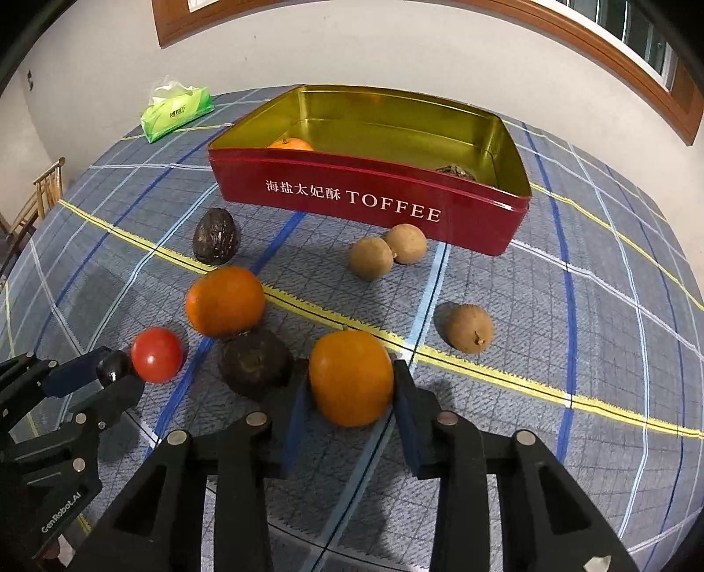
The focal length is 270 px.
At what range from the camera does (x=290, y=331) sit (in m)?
0.14

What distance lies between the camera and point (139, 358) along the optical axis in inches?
4.23

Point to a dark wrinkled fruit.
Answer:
(456,172)

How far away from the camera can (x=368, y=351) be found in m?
0.10

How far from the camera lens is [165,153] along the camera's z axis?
284 mm

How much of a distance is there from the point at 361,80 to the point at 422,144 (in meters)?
0.41

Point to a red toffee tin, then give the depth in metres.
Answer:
[352,200], 0.167 metres

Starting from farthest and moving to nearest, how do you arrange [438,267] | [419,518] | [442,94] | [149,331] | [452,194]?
[442,94], [438,267], [452,194], [149,331], [419,518]

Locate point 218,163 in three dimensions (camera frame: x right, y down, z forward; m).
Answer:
(-0.097, -0.100, 0.165)

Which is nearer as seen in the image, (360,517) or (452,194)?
(360,517)

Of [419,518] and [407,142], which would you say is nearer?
[419,518]

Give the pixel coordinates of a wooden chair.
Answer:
(44, 189)

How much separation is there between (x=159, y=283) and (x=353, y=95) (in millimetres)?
276

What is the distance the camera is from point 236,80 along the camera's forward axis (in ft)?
1.71

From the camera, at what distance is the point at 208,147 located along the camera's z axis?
0.539 feet

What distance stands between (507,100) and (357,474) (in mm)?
683

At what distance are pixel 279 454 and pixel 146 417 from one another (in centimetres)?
11.0

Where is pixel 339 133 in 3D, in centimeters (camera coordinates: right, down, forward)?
(-1.2, -18.2, 26.0)

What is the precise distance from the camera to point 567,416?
107mm

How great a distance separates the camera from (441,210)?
5.96 inches
